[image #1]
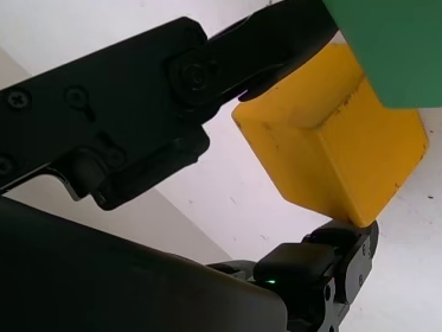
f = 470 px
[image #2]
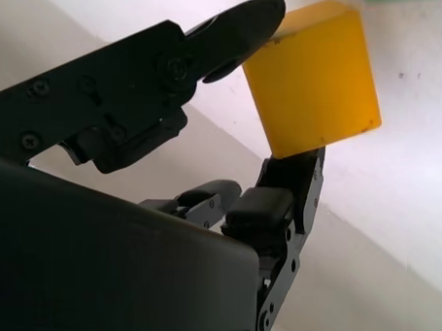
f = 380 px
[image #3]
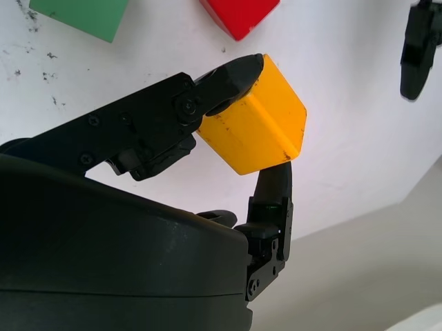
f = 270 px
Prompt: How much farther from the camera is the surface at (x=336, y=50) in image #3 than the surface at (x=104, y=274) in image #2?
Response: 271 mm

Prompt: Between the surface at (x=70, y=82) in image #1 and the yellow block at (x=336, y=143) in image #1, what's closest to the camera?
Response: the surface at (x=70, y=82) in image #1

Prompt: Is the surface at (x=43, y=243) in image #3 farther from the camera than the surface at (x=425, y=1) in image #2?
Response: no

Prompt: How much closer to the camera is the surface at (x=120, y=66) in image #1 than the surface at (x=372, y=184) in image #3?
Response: 576 mm

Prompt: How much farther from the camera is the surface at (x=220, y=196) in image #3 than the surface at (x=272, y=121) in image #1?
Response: 294 mm

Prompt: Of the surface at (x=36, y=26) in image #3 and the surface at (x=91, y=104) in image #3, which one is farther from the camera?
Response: the surface at (x=91, y=104) in image #3

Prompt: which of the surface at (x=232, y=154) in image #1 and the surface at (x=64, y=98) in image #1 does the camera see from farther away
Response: the surface at (x=232, y=154) in image #1

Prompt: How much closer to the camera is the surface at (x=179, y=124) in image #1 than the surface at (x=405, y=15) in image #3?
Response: 242 mm

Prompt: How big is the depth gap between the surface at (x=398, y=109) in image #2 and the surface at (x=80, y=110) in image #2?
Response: 156 mm

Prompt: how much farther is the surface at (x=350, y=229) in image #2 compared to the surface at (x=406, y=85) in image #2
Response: 497 mm

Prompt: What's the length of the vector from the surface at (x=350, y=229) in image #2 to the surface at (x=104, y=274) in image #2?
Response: 698 mm

